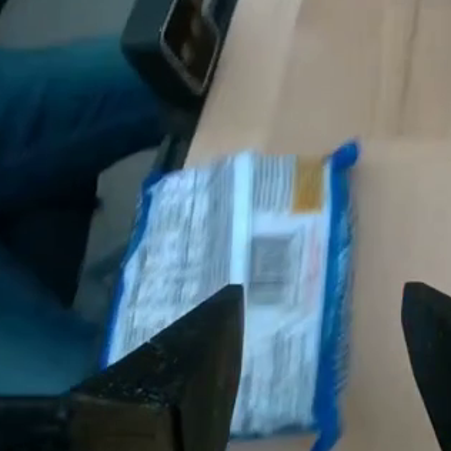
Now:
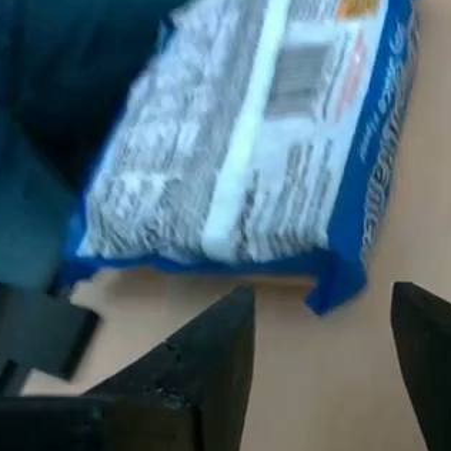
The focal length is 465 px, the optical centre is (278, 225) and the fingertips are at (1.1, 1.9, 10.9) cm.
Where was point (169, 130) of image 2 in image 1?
[166, 313]
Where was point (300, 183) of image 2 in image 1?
[286, 370]
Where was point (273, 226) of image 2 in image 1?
[270, 411]
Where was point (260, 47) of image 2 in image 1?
[233, 239]
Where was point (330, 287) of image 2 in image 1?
[320, 447]
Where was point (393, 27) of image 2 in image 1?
[337, 219]
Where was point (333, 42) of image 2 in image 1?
[292, 235]
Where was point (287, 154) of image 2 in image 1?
[272, 343]
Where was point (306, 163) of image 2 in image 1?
[288, 352]
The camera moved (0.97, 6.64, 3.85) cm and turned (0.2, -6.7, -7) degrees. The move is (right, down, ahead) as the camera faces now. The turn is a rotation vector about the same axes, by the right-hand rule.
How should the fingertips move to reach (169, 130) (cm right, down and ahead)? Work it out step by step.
Same point in image 1: (166, 313)
Lens distortion: small
Corrected for the turn = (166, 313) rotated by (-0.2, 6.7, 7) degrees = (212, 302)
Disparity in y = 302 - 130 = 172 px
Pixels from centre = 302 - 225 = 77 px
Depth = (focal length * move down - pixels from centre * move ahead) / disparity = (465 * 6.64 - 77 * 3.85) / 172 = (3087.6 - 296.45) / 172 = 2791.15 / 172 = 16.2 cm
Right of the camera = (x - centre x) * depth / focal length = (169 - 278) * 16.2 / 465 = -3.8 cm
Down from the camera = (y - centre y) * depth / focal length = (130 - 225) * 16.2 / 465 = -3.3 cm
Offset = (right, down, depth) - fingertips = (-3.8, -3.3, 16.2) - (1.1, 1.9, 10.9) = (-4.9, -5.2, 5.3) cm
Would the fingertips close on that exact spot? no
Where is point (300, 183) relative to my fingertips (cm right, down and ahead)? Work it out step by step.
Same point in image 1: (286, 370)
Lens distortion: small
Corrected for the turn = (286, 370) rotated by (-0.2, 6.7, 7) degrees = (323, 376)
Disparity in y = 376 - 183 = 193 px
Pixels from centre = 376 - 225 = 151 px
Depth = (focal length * move down - pixels from centre * move ahead) / disparity = (465 * 6.64 - 151 * 3.85) / 193 = (3087.6 - 581.35) / 193 = 2506.25 / 193 = 13.0 cm
Right of the camera = (x - centre x) * depth / focal length = (300 - 278) * 13.0 / 465 = 0.6 cm
Down from the camera = (y - centre y) * depth / focal length = (183 - 225) * 13.0 / 465 = -1.2 cm
Offset = (right, down, depth) - fingertips = (0.6, -1.2, 13.0) - (1.1, 1.9, 10.9) = (-0.5, -3.1, 2.1) cm
Would the fingertips close on that exact spot? no
